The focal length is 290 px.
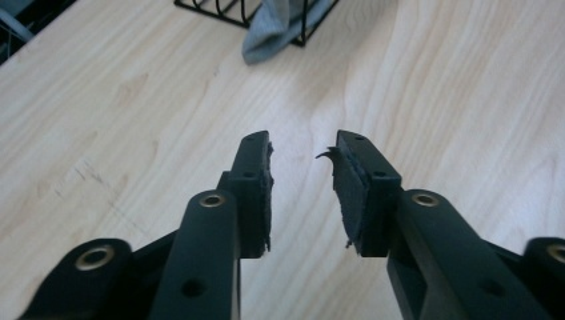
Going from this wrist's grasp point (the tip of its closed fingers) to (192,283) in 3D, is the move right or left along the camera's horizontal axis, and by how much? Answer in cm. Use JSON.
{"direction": "left", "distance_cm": 2.6}

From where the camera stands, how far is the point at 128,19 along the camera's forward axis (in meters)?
0.305

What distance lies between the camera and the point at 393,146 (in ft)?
0.595

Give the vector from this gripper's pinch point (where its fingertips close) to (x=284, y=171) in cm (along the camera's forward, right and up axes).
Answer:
(7.6, -0.8, 0.0)

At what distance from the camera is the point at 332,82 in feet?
0.697

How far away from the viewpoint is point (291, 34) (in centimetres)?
23.5

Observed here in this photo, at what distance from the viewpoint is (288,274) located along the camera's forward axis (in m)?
0.161

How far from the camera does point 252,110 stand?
0.710ft

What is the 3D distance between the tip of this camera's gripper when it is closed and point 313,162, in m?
0.075

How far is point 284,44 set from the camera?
23.6cm

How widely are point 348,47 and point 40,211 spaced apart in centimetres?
26.6

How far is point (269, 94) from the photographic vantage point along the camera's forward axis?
22.0 cm

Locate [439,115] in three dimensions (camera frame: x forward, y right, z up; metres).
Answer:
(0.184, 0.100, 0.029)

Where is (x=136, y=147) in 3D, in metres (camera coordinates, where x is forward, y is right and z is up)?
(0.224, -0.114, 0.010)

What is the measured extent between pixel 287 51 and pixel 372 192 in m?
0.184

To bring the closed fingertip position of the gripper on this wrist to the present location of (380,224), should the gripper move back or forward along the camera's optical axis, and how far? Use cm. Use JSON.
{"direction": "back", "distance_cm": 2.9}

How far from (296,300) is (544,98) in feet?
0.626

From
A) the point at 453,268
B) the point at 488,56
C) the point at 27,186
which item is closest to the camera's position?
the point at 453,268

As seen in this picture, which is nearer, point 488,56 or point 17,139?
point 488,56

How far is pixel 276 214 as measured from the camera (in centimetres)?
17.8

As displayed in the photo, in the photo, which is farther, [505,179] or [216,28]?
[216,28]

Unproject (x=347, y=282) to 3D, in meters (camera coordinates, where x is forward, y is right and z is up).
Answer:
(0.154, 0.034, -0.065)

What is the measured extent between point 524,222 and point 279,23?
20.3 cm

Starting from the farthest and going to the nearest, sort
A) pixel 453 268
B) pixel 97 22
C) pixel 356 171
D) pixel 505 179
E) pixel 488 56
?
1. pixel 97 22
2. pixel 488 56
3. pixel 505 179
4. pixel 356 171
5. pixel 453 268

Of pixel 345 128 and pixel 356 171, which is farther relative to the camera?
pixel 345 128

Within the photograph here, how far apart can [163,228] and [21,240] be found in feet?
0.375

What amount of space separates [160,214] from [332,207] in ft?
0.374
